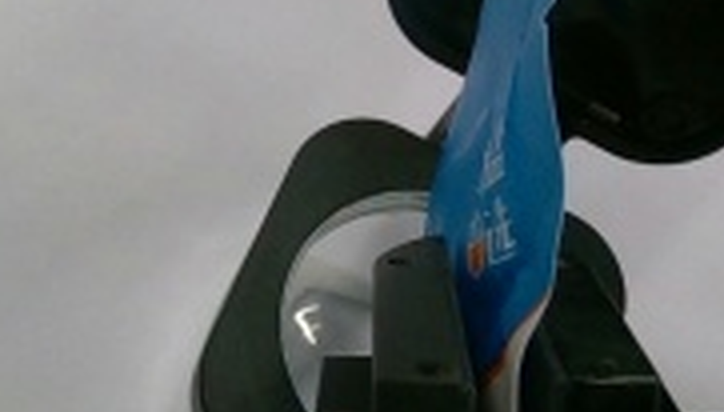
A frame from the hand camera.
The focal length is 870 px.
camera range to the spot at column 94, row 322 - 8.9 inches
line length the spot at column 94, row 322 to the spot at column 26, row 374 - 0.8 inches
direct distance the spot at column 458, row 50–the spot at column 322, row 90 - 4.1 inches
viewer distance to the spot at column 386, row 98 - 10.8 inches
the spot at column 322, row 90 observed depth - 10.6 inches
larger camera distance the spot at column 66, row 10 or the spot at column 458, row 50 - The spot at column 66, row 10
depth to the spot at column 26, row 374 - 8.5 inches
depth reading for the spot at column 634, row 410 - 3.1 inches
